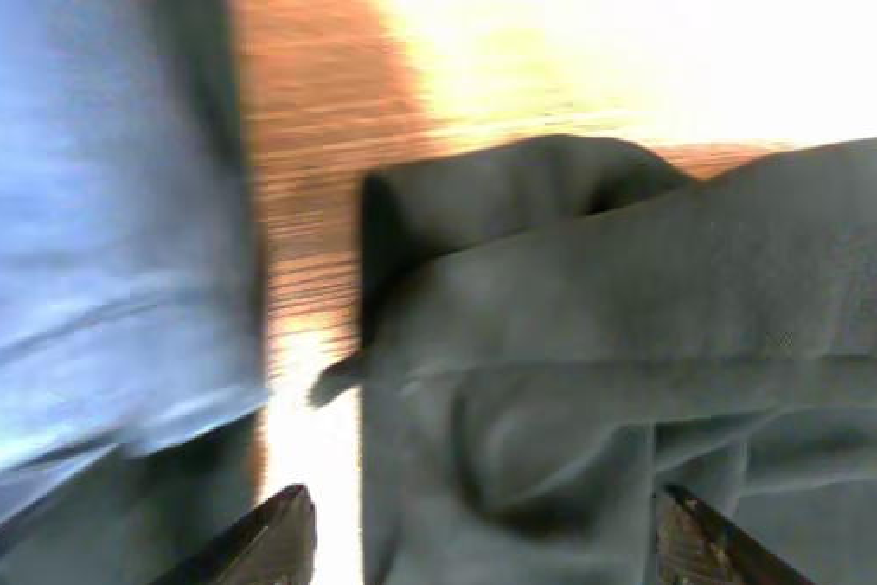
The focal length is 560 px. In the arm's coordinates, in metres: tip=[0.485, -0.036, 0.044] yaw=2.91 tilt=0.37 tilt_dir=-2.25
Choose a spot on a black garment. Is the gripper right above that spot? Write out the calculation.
Black garment: at (756, 338)
Where the gripper would land: (453, 414)
Gap right in the image ~ 0.084 m
Gap up in the image ~ 0.020 m
Image right, in the arm's axes = (cos(yaw), sin(yaw)) = (cos(2.91), sin(2.91)) = (-0.973, 0.230)
Image up, in the arm's axes = (-sin(yaw), cos(yaw)) = (-0.230, -0.973)
Move = gap right * image right + gap up * image up = 0.084 * (-0.973, 0.230) + 0.020 * (-0.230, -0.973) = (-0.086, 0.000) m
Goal = tip + move = (0.485, -0.036) + (-0.086, 0.000) = (0.399, -0.036) m
Length of the move = sqrt((-0.086)**2 + 0.000**2) = 0.086 m
Lined up (within 0.02 m)? 0.086 >= 0.02, so no
